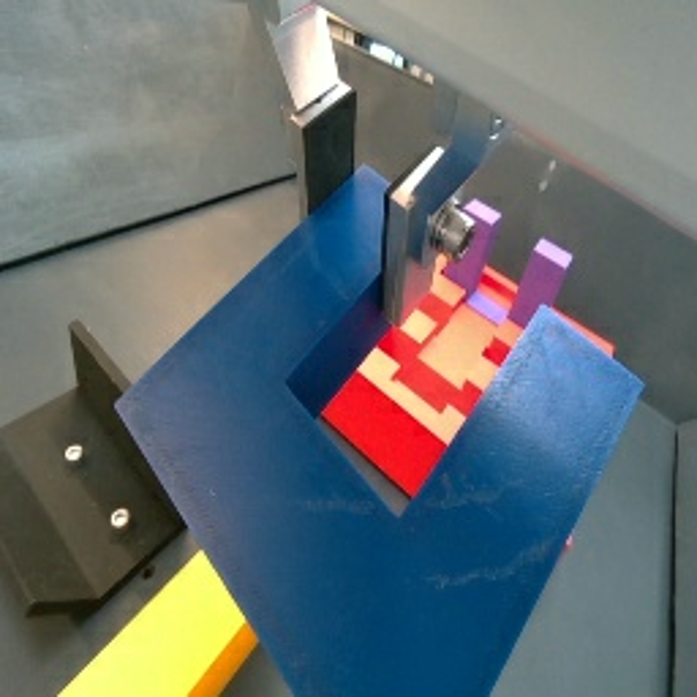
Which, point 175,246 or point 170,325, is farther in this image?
point 175,246

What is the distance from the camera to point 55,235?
0.399 meters

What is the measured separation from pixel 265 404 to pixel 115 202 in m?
0.406

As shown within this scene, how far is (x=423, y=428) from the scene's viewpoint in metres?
0.287

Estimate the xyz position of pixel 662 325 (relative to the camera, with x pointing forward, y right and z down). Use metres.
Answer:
(0.442, 0.338, -0.018)

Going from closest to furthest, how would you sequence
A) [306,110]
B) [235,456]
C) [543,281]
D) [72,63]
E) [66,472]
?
[235,456] < [306,110] < [66,472] < [543,281] < [72,63]

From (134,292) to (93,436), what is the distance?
0.143m

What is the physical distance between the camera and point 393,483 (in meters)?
0.321

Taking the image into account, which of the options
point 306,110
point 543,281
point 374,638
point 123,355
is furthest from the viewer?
point 543,281

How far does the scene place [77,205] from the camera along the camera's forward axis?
16.41 inches

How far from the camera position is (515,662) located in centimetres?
25.6

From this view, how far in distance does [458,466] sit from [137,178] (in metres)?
0.465

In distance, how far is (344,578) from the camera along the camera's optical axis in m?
0.102

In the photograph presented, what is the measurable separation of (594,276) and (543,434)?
43.1 centimetres

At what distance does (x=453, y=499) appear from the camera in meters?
0.109

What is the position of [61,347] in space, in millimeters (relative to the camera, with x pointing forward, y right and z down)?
(332, -221, -1)

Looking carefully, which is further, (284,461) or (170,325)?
(170,325)

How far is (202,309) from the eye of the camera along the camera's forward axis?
0.400 meters

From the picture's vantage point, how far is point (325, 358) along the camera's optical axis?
137mm

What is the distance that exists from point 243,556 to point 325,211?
9.5 centimetres

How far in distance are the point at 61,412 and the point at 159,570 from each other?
4.51 inches

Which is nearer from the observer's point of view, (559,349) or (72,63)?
(559,349)

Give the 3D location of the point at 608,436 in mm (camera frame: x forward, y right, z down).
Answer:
(114, 73, 18)
